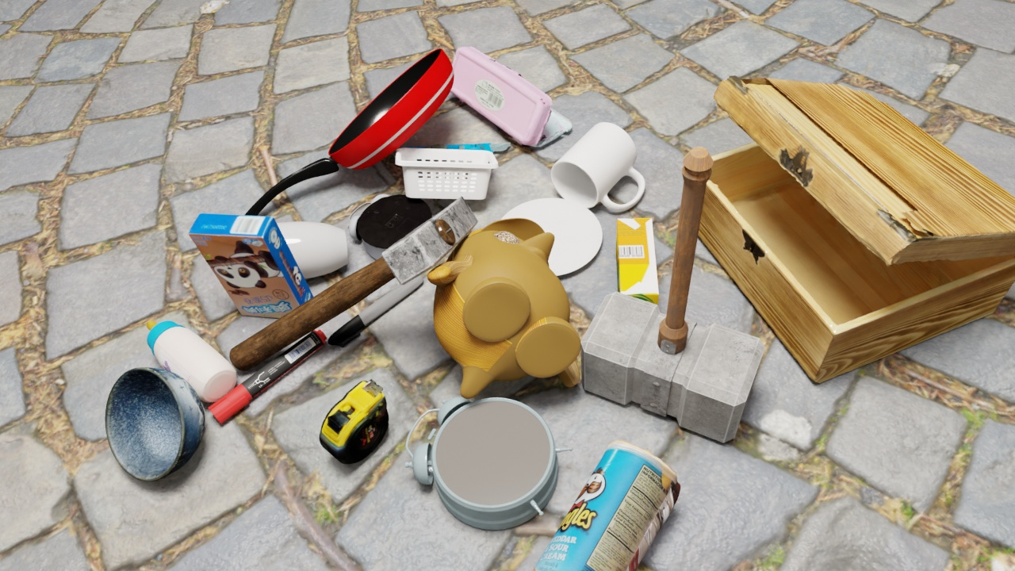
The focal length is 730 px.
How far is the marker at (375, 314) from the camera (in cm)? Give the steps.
Opposite edges: (332, 345), (417, 278)
Actual span across the view ≈ 12.8 cm
Apparent span = √((417 - 332)² + (345 - 278)²) = 108 px
Distance from the camera = focal length × actual span / apparent span = 730 × 12.8 / 108 = 86.5 cm
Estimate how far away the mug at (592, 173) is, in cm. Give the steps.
Opposite edges: (550, 177), (643, 177)
Actual span across the view ≈ 12.0 cm
Apparent span = 643 - 550 = 93 px
Distance from the camera = focal length × actual span / apparent span = 730 × 12.0 / 93 = 94.2 cm
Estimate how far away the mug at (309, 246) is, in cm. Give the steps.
Opposite edges: (284, 238), (347, 238)
Actual span across the view ≈ 7.9 cm
Apparent span = 347 - 284 = 63 px
Distance from the camera = focal length × actual span / apparent span = 730 × 7.9 / 63 = 91.5 cm
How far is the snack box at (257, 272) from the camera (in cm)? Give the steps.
Opposite edges: (209, 213), (276, 318)
Actual span across the view ≈ 14.2 cm
Apparent span = √((276 - 209)² + (318 - 213)²) = 125 px
Distance from the camera = focal length × actual span / apparent span = 730 × 14.2 / 125 = 82.9 cm
